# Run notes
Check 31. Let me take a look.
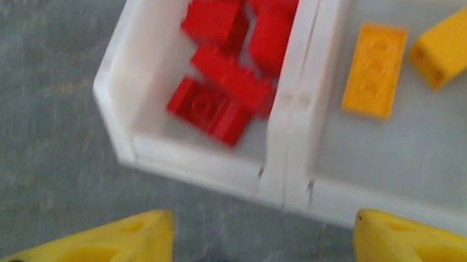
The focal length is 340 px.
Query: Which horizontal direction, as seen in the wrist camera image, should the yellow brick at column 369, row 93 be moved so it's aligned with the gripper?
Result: left
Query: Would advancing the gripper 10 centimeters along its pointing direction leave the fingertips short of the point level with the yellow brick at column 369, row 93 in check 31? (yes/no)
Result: Yes
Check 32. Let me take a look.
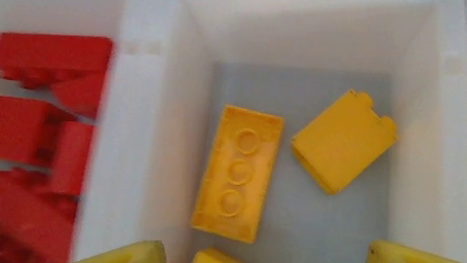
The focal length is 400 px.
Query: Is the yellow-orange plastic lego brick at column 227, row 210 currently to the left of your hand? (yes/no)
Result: Yes
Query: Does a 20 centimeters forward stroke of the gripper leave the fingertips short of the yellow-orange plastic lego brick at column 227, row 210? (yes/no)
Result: No
